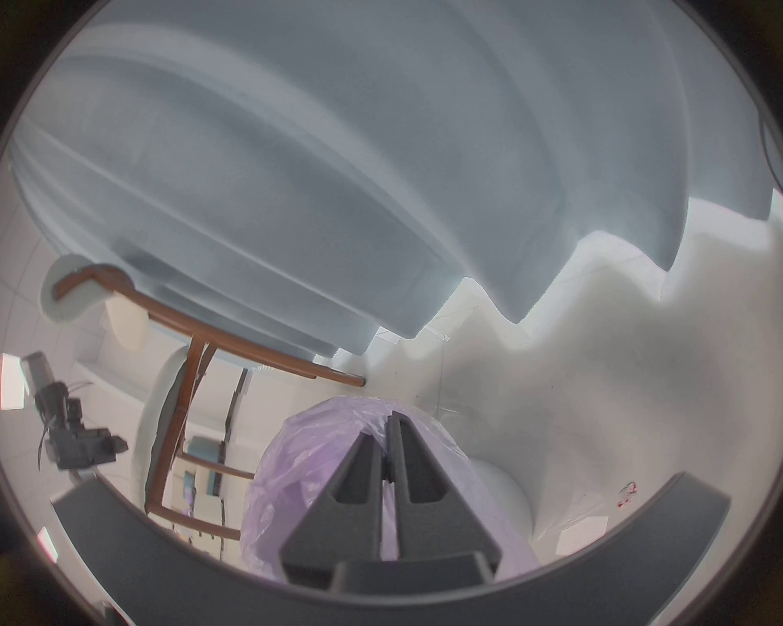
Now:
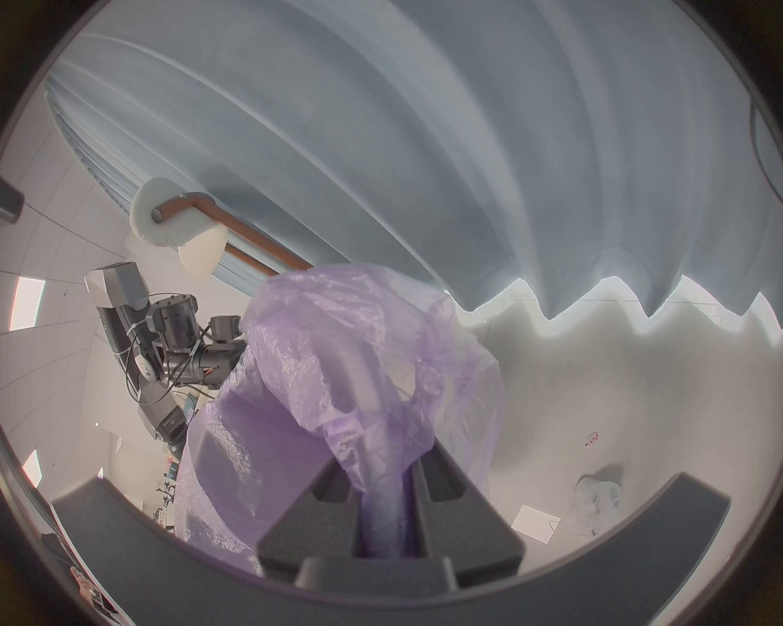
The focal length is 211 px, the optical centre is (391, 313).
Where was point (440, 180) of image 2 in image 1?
[288, 173]
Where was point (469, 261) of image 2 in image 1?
[378, 271]
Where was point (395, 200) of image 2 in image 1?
[241, 217]
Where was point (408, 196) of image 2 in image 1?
[255, 206]
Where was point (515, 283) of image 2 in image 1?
[463, 285]
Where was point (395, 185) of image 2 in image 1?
[235, 198]
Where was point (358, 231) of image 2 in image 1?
[246, 270]
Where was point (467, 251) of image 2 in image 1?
[370, 258]
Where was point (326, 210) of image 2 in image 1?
[206, 255]
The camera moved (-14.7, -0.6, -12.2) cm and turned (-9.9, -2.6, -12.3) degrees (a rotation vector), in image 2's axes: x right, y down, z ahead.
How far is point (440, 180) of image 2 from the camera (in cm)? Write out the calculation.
Match in image 1: (288, 173)
Lens distortion: too large to triangulate
Estimated depth: about 29.5 cm
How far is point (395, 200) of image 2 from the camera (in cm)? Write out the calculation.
Match in image 1: (241, 217)
Lens distortion: too large to triangulate
Estimated depth: about 31.4 cm
